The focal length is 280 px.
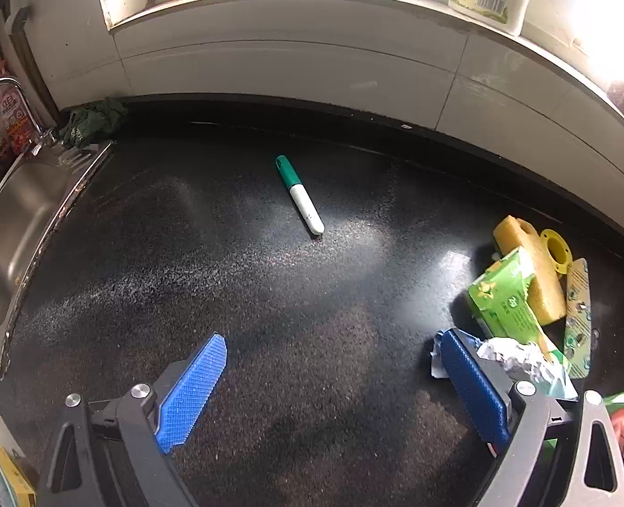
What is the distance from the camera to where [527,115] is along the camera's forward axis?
0.188m

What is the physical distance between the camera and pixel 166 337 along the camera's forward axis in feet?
0.642

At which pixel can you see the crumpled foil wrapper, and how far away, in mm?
(520,362), 137 mm

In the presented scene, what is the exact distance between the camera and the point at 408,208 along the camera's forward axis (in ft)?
0.841

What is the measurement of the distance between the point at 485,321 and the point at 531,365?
55 mm

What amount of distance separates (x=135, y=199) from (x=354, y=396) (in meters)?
0.300

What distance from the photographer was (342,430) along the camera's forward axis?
6.47 inches

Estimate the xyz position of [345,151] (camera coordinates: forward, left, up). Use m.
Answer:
(0.294, -0.037, 0.115)

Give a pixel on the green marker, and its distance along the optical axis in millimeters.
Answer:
(300, 195), 247 millimeters

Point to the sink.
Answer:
[14, 234]

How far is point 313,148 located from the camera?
297 mm

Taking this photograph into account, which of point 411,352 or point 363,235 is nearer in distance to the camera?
point 411,352

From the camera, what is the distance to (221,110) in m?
0.304

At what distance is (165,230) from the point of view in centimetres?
24.5

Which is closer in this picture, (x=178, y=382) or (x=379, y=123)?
(x=178, y=382)

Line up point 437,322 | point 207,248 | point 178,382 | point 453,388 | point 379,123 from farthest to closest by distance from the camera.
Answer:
point 379,123
point 207,248
point 437,322
point 453,388
point 178,382

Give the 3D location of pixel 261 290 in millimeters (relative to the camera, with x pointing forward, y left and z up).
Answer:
(217, 41, -29)

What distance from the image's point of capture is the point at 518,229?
193 millimetres

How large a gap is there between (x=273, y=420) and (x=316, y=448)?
3.7 cm

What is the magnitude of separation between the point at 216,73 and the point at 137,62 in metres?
0.144
